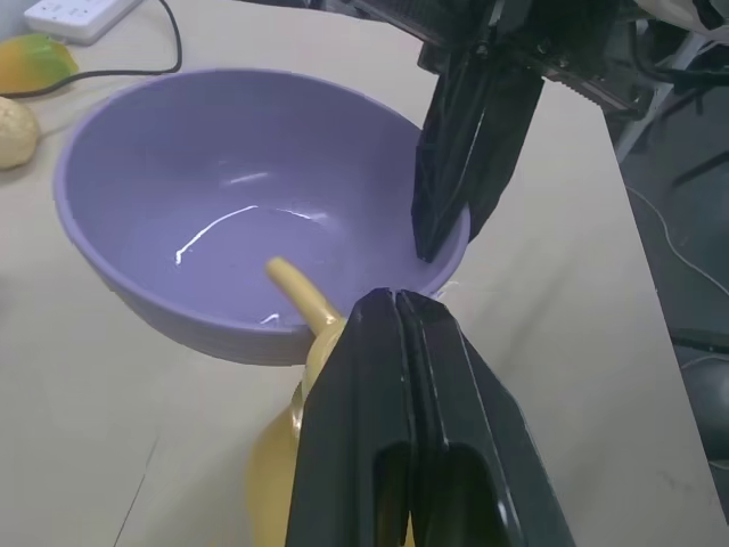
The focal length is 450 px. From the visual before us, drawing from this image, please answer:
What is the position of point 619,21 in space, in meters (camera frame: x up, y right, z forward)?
(0.077, 0.079, 0.134)

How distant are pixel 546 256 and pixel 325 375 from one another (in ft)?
1.291

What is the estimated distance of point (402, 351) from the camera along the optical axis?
0.070 m

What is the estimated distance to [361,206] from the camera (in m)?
0.207

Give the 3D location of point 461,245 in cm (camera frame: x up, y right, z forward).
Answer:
(0.9, 3.3, 14.5)

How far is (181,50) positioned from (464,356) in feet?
2.158

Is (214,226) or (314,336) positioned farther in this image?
(214,226)

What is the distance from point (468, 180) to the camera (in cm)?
14.8

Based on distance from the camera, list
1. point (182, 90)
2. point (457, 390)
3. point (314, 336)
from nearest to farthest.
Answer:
1. point (457, 390)
2. point (314, 336)
3. point (182, 90)

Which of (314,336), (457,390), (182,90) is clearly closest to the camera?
(457,390)

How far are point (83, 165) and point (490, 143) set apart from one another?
0.431ft

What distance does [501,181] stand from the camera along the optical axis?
0.153m

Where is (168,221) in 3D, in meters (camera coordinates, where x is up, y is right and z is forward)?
(0.022, -0.079, 0.186)

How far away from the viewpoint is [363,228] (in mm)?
202

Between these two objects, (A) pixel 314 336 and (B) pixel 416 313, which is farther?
(A) pixel 314 336

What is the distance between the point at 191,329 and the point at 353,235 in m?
0.101

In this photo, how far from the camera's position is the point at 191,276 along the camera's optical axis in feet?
0.592

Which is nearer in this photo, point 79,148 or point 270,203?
point 79,148

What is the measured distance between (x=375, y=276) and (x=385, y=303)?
9.8cm

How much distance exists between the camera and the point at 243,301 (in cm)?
17.7

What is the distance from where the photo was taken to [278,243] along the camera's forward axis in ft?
0.652

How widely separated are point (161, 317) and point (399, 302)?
0.066m

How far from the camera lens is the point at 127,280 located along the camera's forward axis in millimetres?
112
